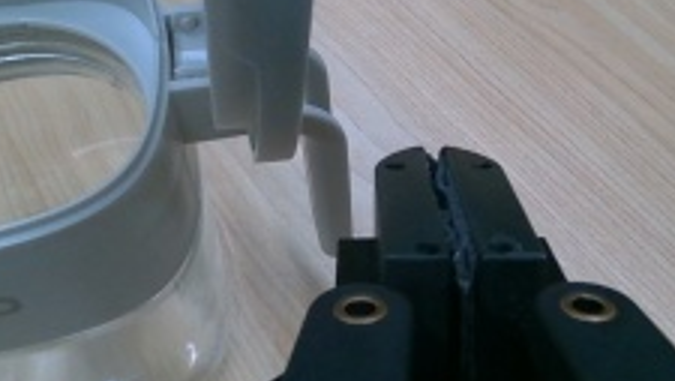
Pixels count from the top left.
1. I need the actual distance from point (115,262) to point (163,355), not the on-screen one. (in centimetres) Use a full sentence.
The Euclidean distance from point (115,262) to point (163,355) measures 8.4 cm.
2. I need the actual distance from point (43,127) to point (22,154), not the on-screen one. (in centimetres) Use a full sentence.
The Euclidean distance from point (43,127) to point (22,154) measures 1.3 cm.
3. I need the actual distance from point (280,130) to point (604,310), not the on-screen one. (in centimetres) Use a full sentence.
The Euclidean distance from point (280,130) to point (604,310) measures 6.1 cm.
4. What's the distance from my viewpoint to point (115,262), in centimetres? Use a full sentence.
From the lens, point (115,262) is about 11.5 cm away.
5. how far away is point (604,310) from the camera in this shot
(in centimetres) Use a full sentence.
Point (604,310) has a depth from the camera of 7.0 cm.
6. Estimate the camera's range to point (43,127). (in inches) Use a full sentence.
Point (43,127) has a depth from the camera of 9.3 in.
